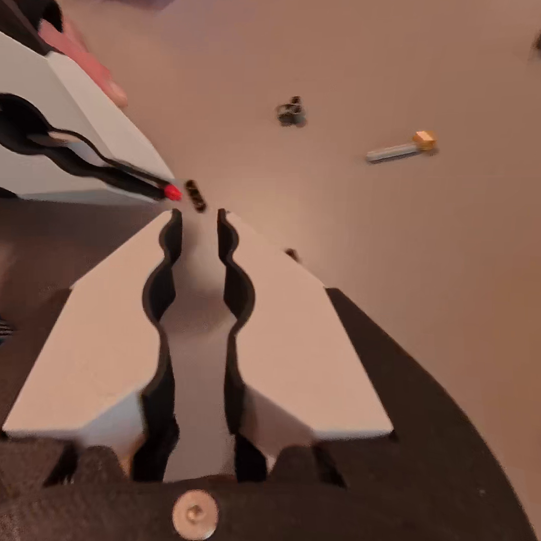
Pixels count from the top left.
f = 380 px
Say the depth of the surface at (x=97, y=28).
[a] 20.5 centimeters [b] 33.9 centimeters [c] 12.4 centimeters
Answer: b
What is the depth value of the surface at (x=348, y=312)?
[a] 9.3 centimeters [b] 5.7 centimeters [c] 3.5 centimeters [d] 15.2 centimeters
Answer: a
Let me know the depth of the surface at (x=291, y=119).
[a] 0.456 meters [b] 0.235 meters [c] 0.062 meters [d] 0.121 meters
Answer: b
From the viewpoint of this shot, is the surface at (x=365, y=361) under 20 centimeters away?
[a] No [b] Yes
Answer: b
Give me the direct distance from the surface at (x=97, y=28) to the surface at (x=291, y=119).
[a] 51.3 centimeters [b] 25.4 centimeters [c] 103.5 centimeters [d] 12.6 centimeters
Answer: b
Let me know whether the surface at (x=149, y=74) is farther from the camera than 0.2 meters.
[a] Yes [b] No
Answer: a
